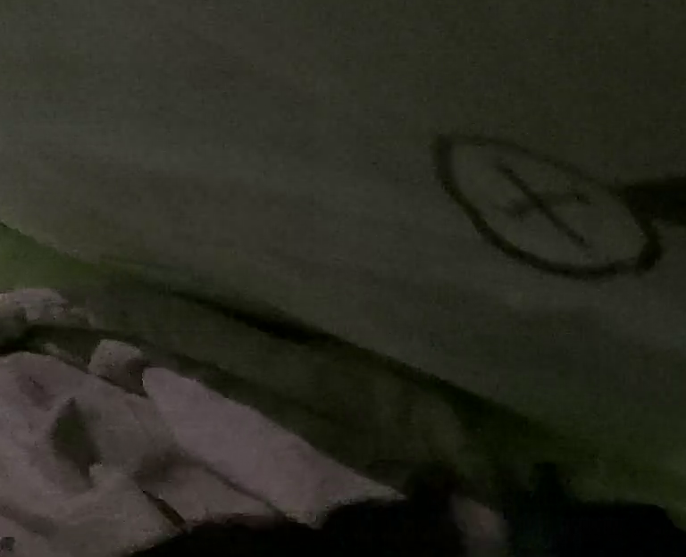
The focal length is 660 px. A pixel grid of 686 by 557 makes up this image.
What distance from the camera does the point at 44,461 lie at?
197 mm

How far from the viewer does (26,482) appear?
0.195 meters

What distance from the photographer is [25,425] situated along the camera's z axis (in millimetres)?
208

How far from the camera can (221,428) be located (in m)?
0.188

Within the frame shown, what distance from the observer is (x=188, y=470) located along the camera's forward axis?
0.617 feet

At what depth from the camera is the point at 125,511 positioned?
18.2 cm

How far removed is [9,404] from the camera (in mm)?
216
